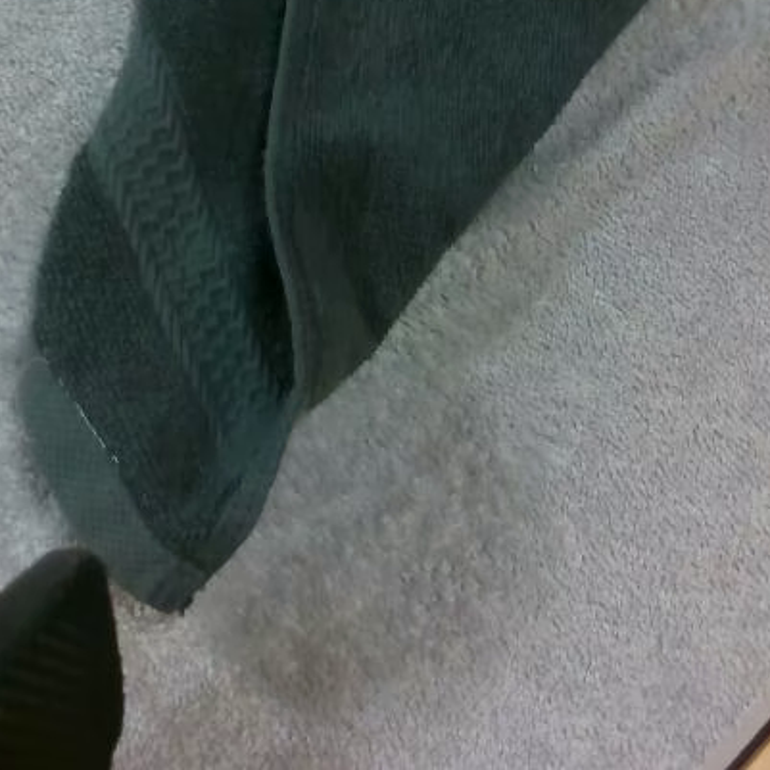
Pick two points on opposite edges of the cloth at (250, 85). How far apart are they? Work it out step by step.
True size ≈ 10.9 cm
Edges: (139, 2), (453, 236)
Apparent size = sqrt((453 - 139)^2 + (236 - 2)^2) = 392 px
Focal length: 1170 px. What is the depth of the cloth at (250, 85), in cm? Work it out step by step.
Distance = focal length * true size / apparent size = 1170 * 10.9 / 392 = 32.5 cm
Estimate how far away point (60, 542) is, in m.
0.297
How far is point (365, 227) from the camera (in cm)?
32.6
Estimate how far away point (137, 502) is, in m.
0.297
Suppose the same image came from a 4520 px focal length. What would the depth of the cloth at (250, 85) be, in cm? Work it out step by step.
Distance = focal length * true size / apparent size = 4520 * 10.9 / 392 = 125.7 cm
